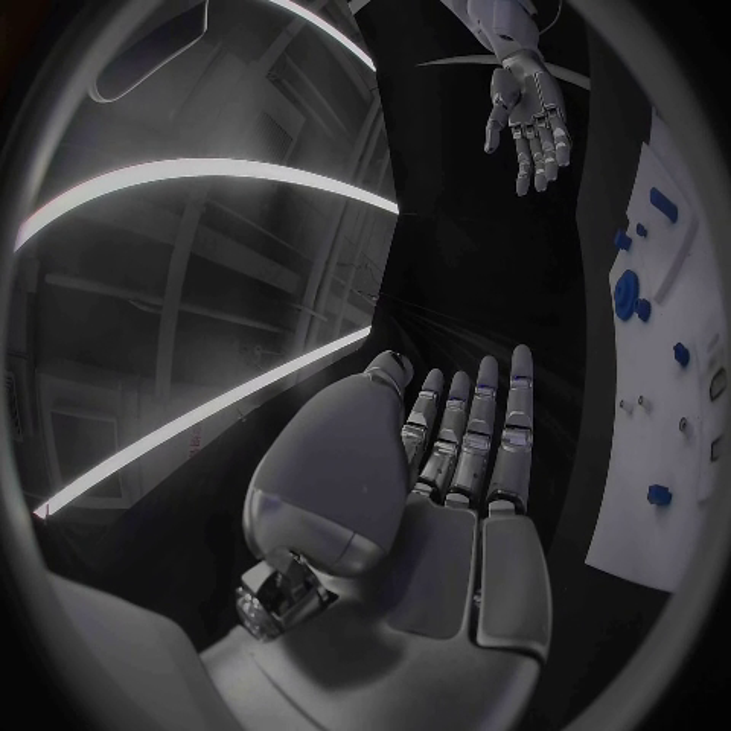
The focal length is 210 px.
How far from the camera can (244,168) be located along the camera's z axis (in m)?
0.931

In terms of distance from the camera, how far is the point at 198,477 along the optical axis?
60.0cm

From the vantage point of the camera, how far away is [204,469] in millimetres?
633

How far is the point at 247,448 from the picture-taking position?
0.755 metres

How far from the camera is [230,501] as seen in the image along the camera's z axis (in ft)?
1.908

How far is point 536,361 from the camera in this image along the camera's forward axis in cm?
78.9

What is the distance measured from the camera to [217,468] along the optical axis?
0.655 m
